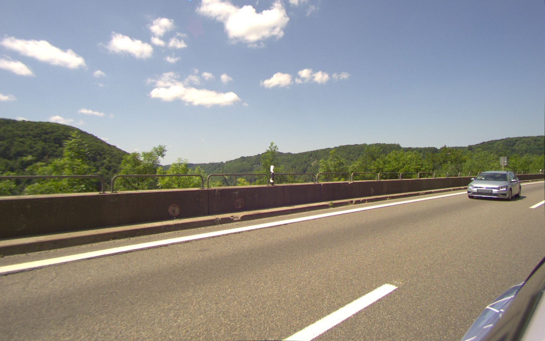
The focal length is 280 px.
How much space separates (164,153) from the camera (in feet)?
52.9

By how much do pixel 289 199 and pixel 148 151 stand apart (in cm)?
1036

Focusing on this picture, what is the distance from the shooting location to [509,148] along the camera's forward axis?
78.0 metres

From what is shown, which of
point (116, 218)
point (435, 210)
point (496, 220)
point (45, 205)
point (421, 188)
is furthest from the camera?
point (421, 188)

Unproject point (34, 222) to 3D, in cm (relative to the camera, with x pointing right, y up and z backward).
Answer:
(-454, -104, -546)

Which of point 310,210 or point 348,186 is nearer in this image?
point 310,210

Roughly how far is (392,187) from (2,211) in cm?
1520

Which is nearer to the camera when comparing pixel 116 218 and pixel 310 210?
pixel 116 218

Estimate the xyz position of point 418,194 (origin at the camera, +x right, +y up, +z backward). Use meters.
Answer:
(8.31, -1.46, -15.65)

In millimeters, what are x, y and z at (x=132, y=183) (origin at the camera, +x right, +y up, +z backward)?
(-8371, -962, -17233)

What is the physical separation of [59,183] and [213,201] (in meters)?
6.36

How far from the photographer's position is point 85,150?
10.5m

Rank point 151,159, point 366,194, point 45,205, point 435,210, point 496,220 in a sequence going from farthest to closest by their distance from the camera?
point 151,159, point 366,194, point 435,210, point 496,220, point 45,205

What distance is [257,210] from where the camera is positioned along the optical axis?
8635 millimetres

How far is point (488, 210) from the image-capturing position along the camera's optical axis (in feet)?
33.0

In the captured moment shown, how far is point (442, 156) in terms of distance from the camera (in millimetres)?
46877

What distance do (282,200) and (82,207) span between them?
5.89m

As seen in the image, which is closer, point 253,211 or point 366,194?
point 253,211

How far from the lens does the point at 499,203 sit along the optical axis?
12.3 metres

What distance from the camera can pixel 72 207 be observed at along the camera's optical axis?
5.89m

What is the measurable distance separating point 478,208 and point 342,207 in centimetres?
520

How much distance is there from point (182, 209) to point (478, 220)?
27.7 feet

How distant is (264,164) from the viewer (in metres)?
15.8
